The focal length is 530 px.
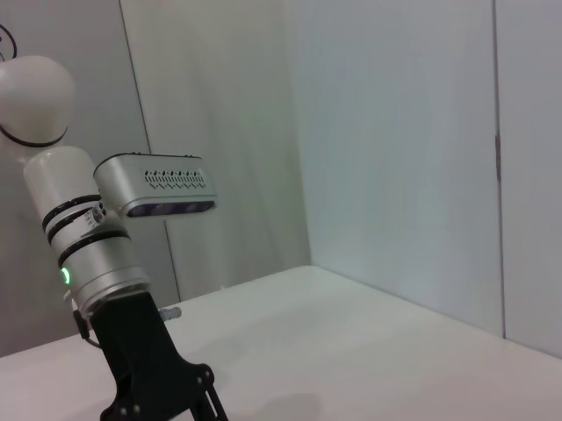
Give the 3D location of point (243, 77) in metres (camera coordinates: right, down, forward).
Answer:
(-0.106, -0.333, 1.317)

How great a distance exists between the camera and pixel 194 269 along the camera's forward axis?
1921 mm

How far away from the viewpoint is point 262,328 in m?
0.695

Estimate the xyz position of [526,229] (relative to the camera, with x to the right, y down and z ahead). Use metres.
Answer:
(0.240, 0.017, 0.538)

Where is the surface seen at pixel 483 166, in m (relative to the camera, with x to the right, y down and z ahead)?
(0.208, -0.049, 0.567)

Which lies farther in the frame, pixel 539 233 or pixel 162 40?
pixel 162 40

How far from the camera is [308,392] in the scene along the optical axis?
1.753 ft

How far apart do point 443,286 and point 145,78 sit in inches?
61.17

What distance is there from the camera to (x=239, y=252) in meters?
1.558

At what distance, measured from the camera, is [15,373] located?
2.134ft

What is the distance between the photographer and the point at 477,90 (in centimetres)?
55.4

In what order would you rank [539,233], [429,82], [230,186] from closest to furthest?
1. [539,233]
2. [429,82]
3. [230,186]

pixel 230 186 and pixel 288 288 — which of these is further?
pixel 230 186

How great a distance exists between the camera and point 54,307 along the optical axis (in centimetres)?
185.1

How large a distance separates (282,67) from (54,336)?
1303 mm

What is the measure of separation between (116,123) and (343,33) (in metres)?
1.381

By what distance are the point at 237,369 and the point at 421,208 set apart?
293mm

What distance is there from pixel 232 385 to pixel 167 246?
1.603m

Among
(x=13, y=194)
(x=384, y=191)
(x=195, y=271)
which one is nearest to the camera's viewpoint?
(x=384, y=191)

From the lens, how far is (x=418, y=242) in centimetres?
67.9

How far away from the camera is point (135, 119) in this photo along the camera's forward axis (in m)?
1.949

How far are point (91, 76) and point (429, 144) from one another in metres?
1.509

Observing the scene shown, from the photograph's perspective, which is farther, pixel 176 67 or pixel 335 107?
pixel 176 67
